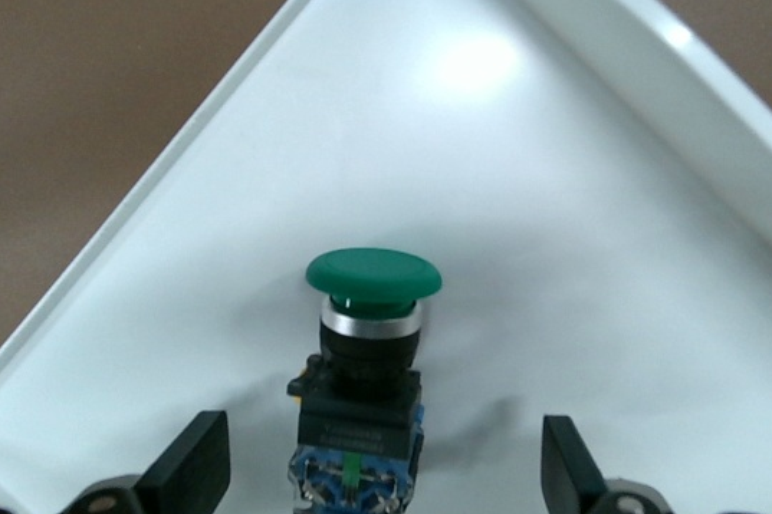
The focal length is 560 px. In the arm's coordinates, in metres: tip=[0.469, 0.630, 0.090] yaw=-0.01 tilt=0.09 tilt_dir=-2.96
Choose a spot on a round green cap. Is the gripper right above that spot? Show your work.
Round green cap: at (371, 283)
Where the gripper would land: (394, 420)
Error right in the image ≈ -0.008 m
Error up in the image ≈ 0.041 m
Image right, in the arm's axes = (cos(yaw), sin(yaw)) = (cos(-0.01), sin(-0.01)) = (1.000, -0.010)
Image up, in the arm's axes = (-sin(yaw), cos(yaw)) = (0.010, 1.000)
Move = error right × image right + error up × image up = -0.008 × (1.000, -0.010) + 0.041 × (0.010, 1.000) = (-0.008, 0.041) m
Target = tip + move = (0.469, 0.630) + (-0.008, 0.041) = (0.461, 0.671) m
Length of the move = √((-0.008)² + 0.041²) = 0.042 m
Lined up (within 0.02 m)? 0.042 ≥ 0.02, so no
